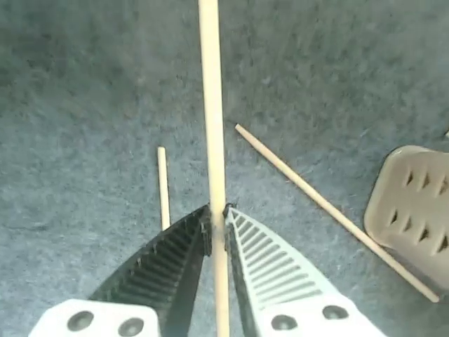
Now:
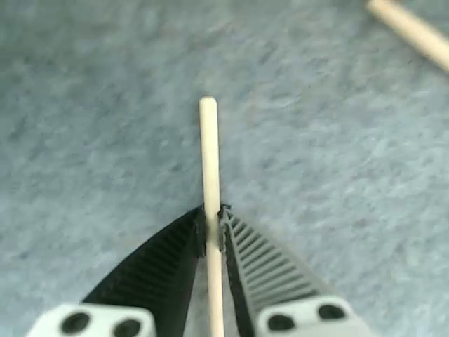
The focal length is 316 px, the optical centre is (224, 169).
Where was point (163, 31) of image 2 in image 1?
[150, 122]
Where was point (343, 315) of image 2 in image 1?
on the gripper
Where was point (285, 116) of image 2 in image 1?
[199, 168]
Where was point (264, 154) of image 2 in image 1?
[186, 186]
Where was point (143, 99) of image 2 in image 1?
[134, 149]
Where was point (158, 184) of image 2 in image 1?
[130, 193]
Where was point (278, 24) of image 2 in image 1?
[199, 128]
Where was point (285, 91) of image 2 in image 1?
[199, 156]
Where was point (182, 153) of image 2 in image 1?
[146, 178]
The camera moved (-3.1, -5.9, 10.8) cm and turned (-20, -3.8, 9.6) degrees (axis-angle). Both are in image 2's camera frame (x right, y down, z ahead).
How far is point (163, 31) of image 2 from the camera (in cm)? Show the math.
Match in image 1: (150, 122)
Lens distortion: small
Without the rotation = (150, 122) rotated by (20, 3.8, -9.6) degrees = (147, 13)
Shift in y = 13 − 31 = -18 px
Pixels from centre = 13 − 169 = -156 px
Depth = (focal length × move down − pixels from centre × move ahead) ÷ shift = (316 × (-5.9) − (-156) × 10.8) ÷ (-18) = (-1864.4 − (-1684.8)) ÷ (-18) = -179.6 ÷ (-18) = 10.0 cm
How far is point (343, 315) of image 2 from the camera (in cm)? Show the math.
Match in image 1: it moves with the camera, so can't triangulate
Depth by eye ≈ 7.5 cm
